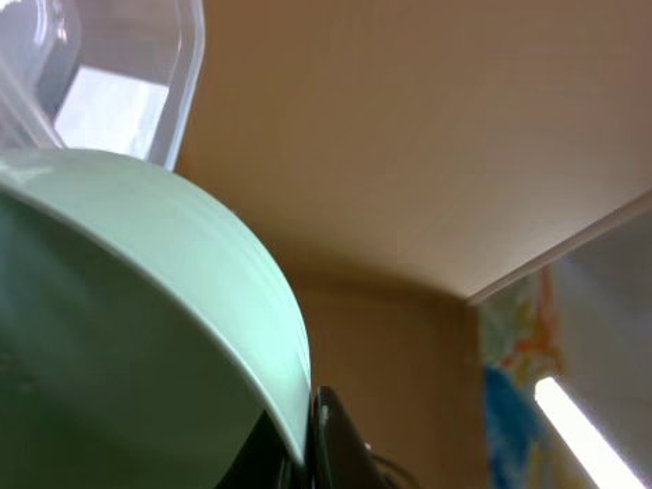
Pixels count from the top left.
| pixel (294, 199) distance to camera | 86.8 cm |
| pixel (511, 101) range from camera | 59.7 cm |
| depth to pixel (106, 452) | 13.1 cm |
| range to pixel (570, 96) | 58.5 cm |
